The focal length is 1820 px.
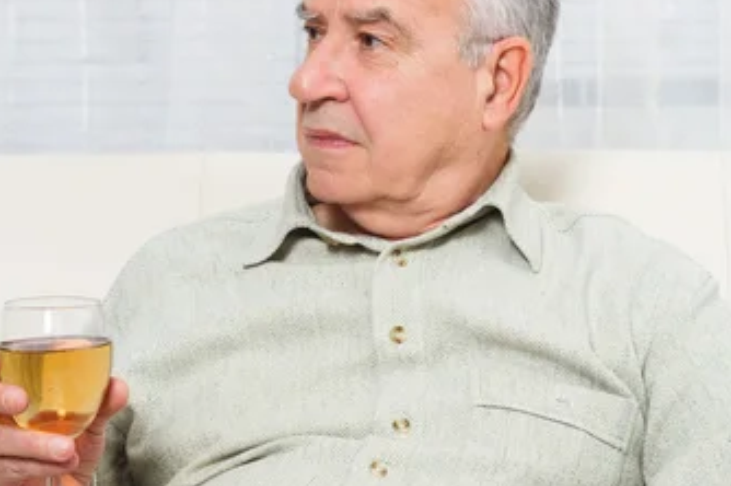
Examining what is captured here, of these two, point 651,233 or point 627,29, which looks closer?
point 651,233

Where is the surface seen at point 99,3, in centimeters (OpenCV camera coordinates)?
(-38, -34, 259)

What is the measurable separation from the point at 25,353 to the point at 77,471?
26 centimetres

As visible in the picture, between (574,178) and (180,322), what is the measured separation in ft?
1.69

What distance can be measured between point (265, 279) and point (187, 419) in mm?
172

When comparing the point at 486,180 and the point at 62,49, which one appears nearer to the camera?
the point at 486,180

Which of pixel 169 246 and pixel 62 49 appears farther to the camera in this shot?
pixel 62 49

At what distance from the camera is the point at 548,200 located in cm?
215

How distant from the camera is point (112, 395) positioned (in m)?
1.59

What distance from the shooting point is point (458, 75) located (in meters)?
1.97

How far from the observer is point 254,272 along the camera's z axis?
196cm

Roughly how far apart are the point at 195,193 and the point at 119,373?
304 mm

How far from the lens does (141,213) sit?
2136mm

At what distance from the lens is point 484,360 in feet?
6.13

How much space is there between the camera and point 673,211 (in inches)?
83.2

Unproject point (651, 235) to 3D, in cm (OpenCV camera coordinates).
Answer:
(33, -1, 210)

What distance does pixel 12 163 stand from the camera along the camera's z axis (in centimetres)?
218

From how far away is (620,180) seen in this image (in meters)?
2.14

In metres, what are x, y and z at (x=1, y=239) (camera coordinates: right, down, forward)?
(-0.43, 0.00, 2.13)

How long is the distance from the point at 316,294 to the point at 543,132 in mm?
713

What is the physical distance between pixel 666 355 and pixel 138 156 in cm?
70
